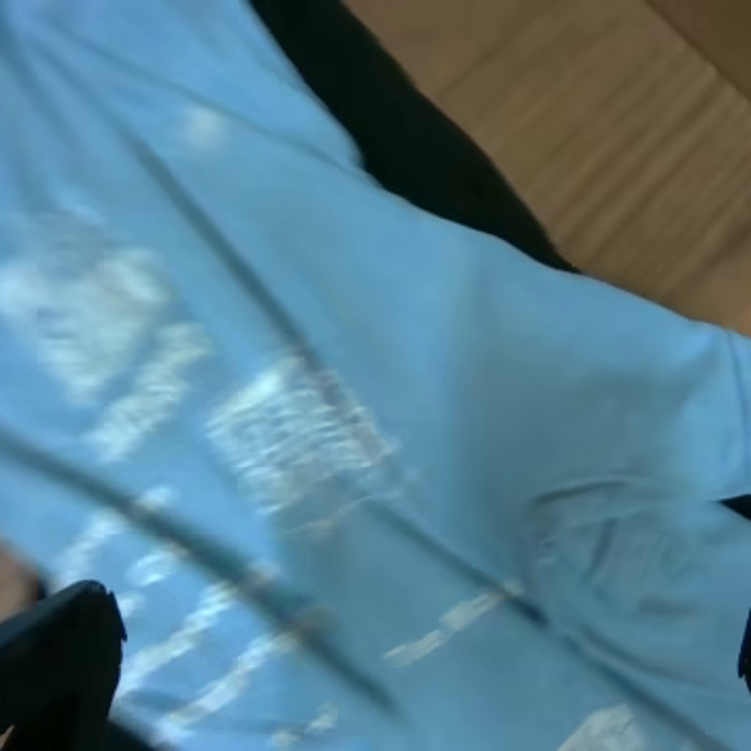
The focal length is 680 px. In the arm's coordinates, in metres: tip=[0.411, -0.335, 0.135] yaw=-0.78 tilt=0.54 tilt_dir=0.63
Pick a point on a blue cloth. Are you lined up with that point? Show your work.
Blue cloth: at (376, 445)
Going straight down, the gripper lands at: (394, 518)
Offset right in the image ≈ -0.006 m
Offset up in the image ≈ 0.025 m
Image right, in the arm's axes = (cos(yaw), sin(yaw)) = (cos(-0.78), sin(-0.78)) = (0.711, -0.703)
Image up, in the arm's axes = (-sin(yaw), cos(yaw)) = (0.703, 0.711)
Move = offset right × image right + offset up × image up = -0.006 × (0.711, -0.703) + 0.025 × (0.703, 0.711) = (0.013, 0.022) m
Target = tip + move = (0.411, -0.335) + (0.013, 0.022) = (0.424, -0.313) m
Distance to move = √(0.013² + 0.022²) = 0.026 m
Lined up (within 0.02 m)? 0.026 ≥ 0.02, so no
